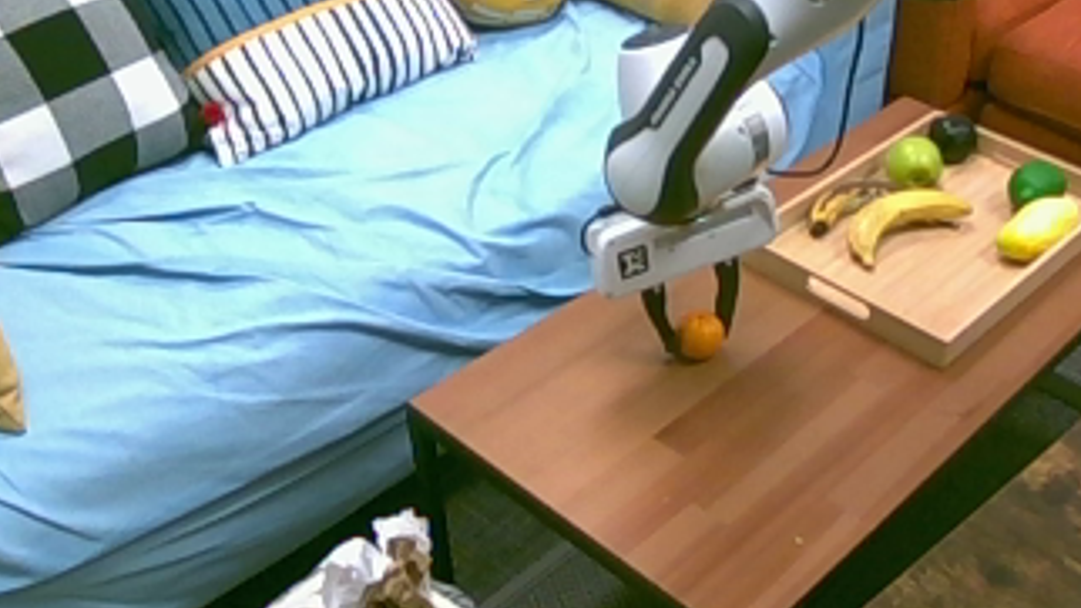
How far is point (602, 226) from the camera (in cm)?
129.8
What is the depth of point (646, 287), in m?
1.332
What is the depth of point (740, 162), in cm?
116.7
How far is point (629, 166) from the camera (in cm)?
113.5
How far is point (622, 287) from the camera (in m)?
1.319
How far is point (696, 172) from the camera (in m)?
1.121
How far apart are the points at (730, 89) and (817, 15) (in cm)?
9.0
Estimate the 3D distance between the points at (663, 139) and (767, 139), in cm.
12.1
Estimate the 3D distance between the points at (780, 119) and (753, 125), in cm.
3.3
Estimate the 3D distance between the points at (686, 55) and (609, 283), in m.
0.324
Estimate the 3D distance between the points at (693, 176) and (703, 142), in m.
0.044
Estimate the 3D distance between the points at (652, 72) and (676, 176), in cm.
14.2
